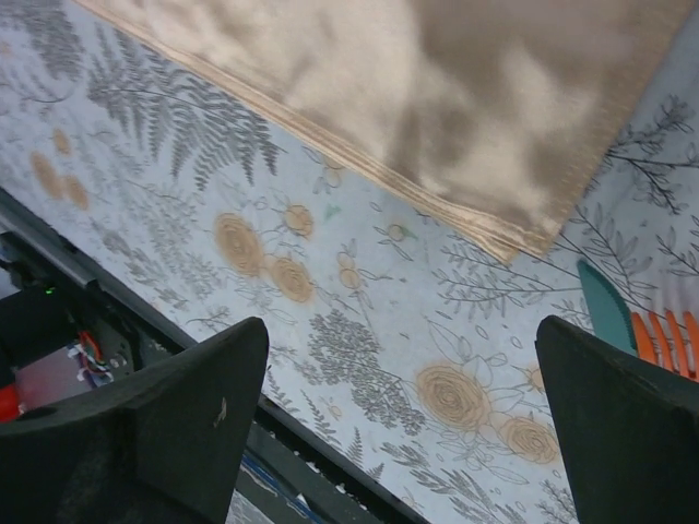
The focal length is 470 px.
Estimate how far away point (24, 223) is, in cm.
43.3
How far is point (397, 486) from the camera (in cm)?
29.4
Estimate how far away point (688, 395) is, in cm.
8.2
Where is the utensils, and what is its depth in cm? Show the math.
Pixel: (607, 310)
Endpoints: (588, 313), (625, 303)
Apparent size = √((625 − 588)² + (313 − 303)²) = 38 px
Real size ≈ 1.3 cm
Distance from the camera = focal length × real size / apparent size = 470 × 1.3 / 38 = 16.1 cm
